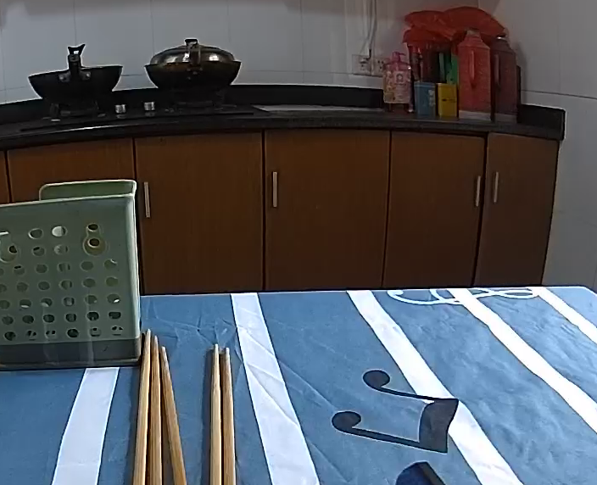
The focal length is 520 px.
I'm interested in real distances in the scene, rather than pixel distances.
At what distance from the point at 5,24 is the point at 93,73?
0.632 m

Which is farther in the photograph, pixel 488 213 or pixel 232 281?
pixel 488 213

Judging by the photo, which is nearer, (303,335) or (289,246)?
(303,335)

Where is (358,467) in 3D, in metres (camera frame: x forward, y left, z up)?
(0.309, -0.042, -0.139)

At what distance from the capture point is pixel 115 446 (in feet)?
1.010

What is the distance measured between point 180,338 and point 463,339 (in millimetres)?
279

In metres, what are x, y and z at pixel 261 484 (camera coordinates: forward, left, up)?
(0.288, 0.018, -0.143)

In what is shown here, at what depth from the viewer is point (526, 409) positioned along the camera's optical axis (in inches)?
15.09

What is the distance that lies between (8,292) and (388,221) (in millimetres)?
1489

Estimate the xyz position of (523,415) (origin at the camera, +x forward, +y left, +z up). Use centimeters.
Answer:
(37.3, -18.5, -12.6)

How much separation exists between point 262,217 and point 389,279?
1.671 feet

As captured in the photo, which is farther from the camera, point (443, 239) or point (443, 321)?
point (443, 239)

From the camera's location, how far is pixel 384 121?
1.666m

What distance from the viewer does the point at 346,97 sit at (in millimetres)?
2193

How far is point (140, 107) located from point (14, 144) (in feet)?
1.567

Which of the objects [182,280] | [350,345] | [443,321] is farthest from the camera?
[182,280]

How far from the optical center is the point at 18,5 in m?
1.727

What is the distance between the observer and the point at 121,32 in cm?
187.9

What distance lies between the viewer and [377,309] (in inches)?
22.02

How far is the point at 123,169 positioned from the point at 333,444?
1310 mm

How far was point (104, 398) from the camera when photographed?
1.185ft

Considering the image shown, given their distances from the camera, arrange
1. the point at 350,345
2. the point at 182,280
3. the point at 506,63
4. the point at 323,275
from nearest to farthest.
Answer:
the point at 350,345 → the point at 182,280 → the point at 323,275 → the point at 506,63

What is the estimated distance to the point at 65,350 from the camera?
39.6 cm
